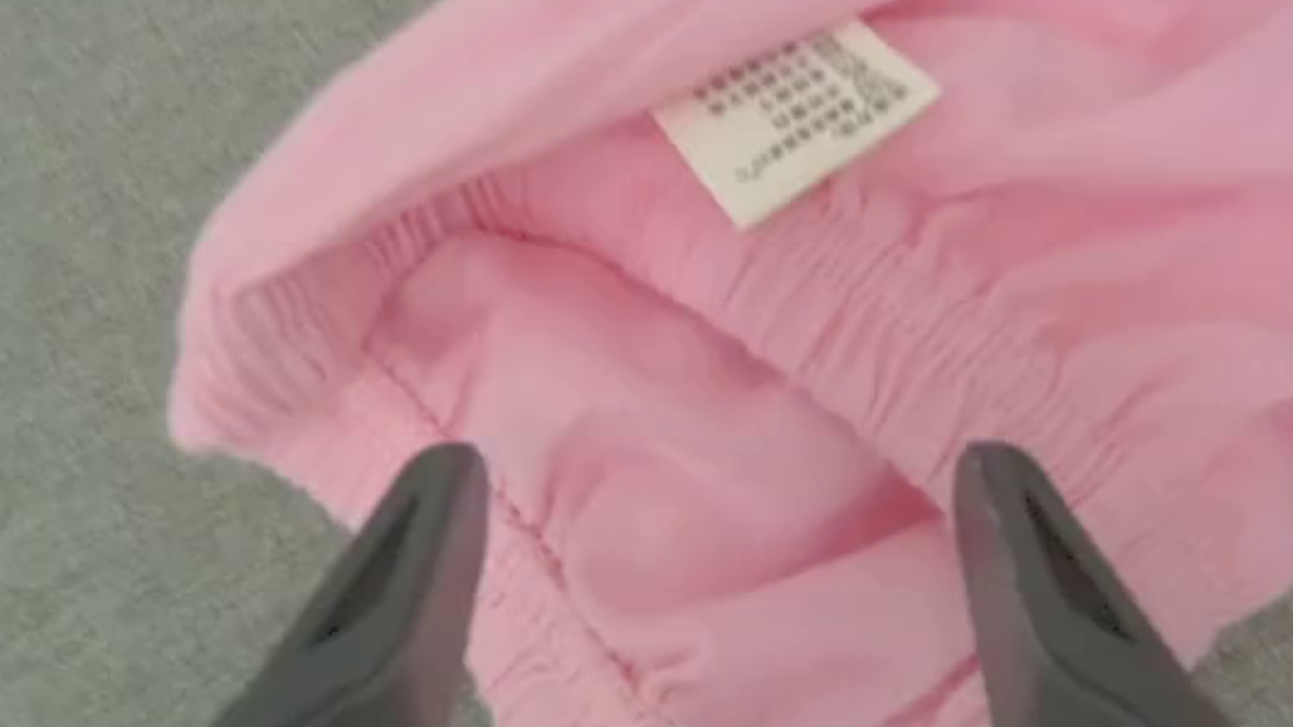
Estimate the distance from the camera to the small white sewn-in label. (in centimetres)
About 16 cm.
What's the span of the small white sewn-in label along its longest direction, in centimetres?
About 3 cm.
